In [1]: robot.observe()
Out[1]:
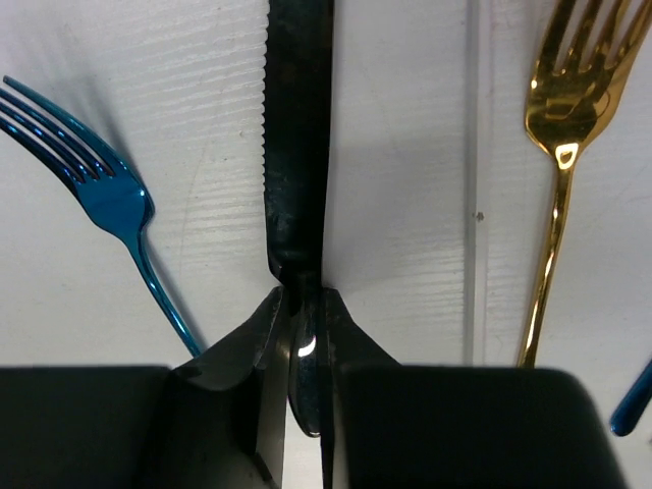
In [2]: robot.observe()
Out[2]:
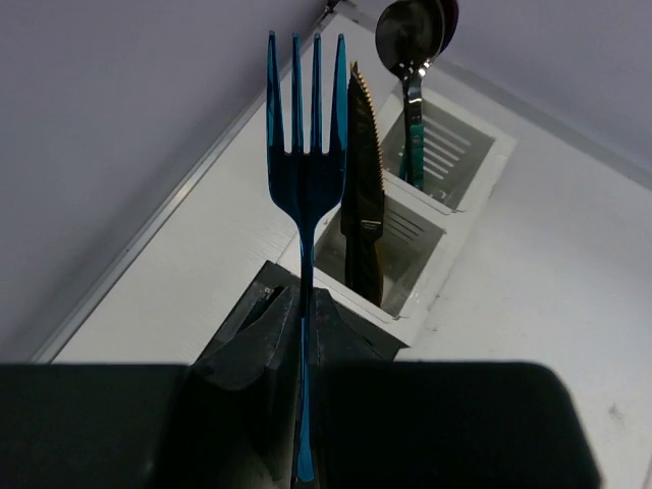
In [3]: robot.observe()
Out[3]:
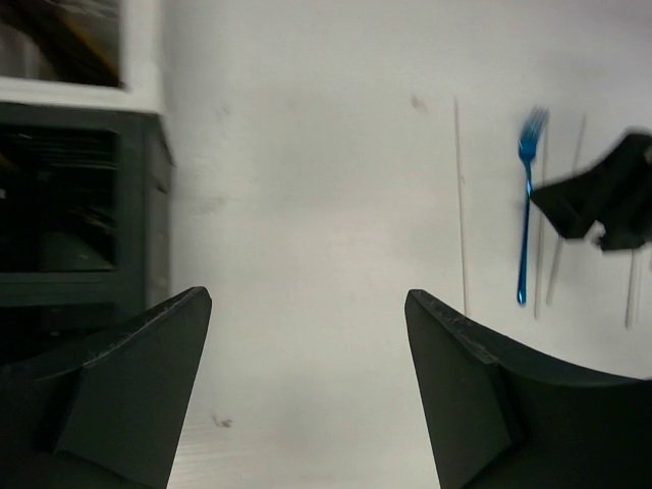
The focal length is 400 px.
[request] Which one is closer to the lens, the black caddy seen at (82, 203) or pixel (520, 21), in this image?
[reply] the black caddy seen at (82, 203)
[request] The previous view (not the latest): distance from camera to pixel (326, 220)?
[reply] 278mm
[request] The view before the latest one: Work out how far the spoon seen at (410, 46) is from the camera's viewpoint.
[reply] 270mm
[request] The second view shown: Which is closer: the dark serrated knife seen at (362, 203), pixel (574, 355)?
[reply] the dark serrated knife seen at (362, 203)
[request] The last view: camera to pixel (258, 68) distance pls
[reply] 363mm
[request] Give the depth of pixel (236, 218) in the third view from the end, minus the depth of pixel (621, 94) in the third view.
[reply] -351mm
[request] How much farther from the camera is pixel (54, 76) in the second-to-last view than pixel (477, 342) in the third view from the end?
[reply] 97mm
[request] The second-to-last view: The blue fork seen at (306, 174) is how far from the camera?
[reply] 120mm
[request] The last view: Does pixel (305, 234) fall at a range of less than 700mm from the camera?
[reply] yes
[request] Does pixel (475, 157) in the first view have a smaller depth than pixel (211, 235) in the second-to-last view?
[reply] yes
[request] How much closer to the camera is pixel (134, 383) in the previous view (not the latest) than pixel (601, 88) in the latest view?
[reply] 438mm
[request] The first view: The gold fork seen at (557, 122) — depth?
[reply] 106mm
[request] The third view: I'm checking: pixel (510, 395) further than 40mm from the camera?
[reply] yes
